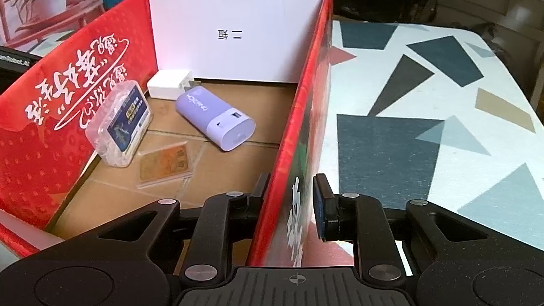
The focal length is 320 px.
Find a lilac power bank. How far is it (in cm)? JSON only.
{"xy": [225, 125], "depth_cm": 25.4}
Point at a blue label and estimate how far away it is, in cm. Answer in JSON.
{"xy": [121, 129], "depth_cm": 24.6}
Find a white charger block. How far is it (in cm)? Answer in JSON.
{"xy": [167, 84], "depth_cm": 34.2}
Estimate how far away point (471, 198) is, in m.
0.235
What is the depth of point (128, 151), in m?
0.247
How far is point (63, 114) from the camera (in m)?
0.227
